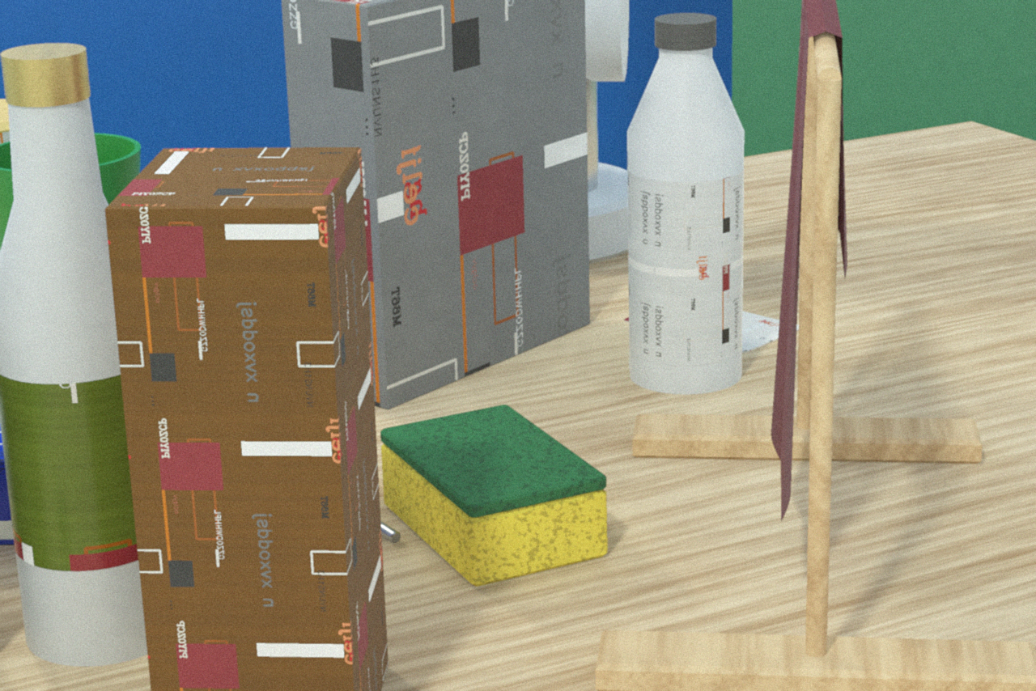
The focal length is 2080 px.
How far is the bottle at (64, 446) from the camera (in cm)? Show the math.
True size ≈ 23.5 cm
Edges: (30, 44), (84, 666)
Size in the image = √((84 − 30)² + (666 − 44)²) = 624 px
Depth = focal length × true size / size in the image = 2080 × 23.5 / 624 = 78.3 cm
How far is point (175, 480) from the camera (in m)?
0.68
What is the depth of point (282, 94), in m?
1.71
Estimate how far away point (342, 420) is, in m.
0.68
